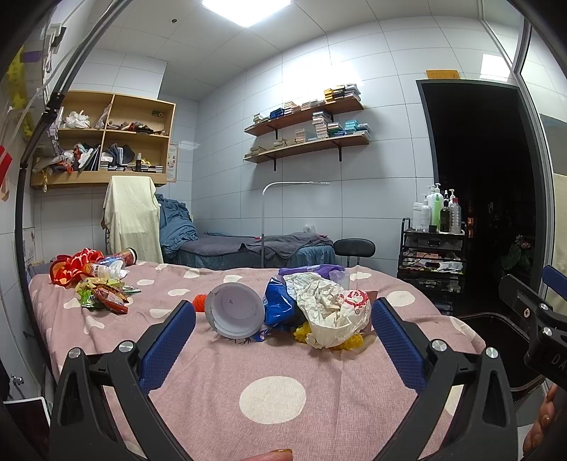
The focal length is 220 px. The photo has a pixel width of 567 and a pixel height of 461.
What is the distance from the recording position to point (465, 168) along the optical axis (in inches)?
43.25

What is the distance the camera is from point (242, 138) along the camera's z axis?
234.0 centimetres

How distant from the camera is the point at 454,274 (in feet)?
2.328

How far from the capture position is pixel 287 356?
255mm

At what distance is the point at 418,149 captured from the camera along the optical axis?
1.258 meters

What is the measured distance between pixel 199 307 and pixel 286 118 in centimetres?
184.8

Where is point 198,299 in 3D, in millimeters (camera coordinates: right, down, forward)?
(-172, 122, 401)

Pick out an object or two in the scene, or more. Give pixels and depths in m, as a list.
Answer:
- bottle [106,269]: 0.614 m
- blue wrapper [278,305]: 0.325 m
- crumpled white bag [332,312]: 0.293 m
- pink dotted bedspread [272,393]: 0.184 m
- tipped white cup [234,314]: 0.346 m

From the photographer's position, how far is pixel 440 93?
106.2 centimetres

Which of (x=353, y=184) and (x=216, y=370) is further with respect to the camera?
(x=353, y=184)

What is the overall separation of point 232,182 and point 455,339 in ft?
8.384

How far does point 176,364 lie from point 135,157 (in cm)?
221.2

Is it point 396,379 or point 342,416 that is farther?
point 396,379

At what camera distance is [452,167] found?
45.42 inches

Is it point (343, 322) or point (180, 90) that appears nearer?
point (343, 322)

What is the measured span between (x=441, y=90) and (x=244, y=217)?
2.303m

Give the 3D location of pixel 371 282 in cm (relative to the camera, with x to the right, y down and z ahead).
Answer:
(22.5, 11.3, 52.2)

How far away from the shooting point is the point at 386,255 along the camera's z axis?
58.28 inches
